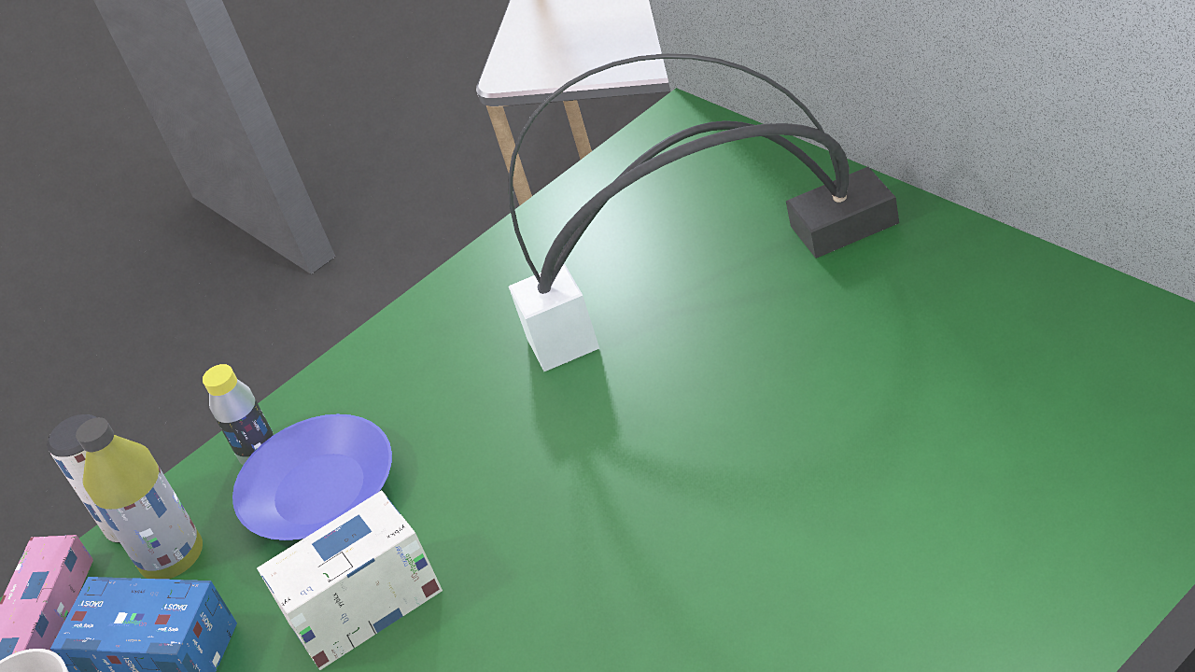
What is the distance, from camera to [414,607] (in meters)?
1.455

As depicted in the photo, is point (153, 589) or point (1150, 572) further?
point (153, 589)

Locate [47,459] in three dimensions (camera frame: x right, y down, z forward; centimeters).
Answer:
(-106.0, 23.8, 317.1)

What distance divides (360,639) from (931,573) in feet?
1.619

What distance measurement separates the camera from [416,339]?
1724mm

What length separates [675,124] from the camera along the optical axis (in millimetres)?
1896

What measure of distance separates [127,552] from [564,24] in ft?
5.581

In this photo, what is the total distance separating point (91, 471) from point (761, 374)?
622 mm

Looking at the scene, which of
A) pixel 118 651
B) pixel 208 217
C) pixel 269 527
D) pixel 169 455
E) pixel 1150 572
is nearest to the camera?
pixel 1150 572

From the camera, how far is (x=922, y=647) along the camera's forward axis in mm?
1307

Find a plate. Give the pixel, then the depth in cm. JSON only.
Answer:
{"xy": [311, 475], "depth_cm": 160.5}

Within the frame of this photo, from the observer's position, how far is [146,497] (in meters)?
1.491

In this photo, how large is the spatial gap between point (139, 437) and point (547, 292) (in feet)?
5.808

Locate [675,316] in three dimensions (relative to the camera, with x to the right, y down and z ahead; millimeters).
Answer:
(78, -19, 1657)

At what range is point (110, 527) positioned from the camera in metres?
1.519

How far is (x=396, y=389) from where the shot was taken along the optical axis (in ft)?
5.491

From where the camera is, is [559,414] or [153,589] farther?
[559,414]

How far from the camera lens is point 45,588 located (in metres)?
1.525
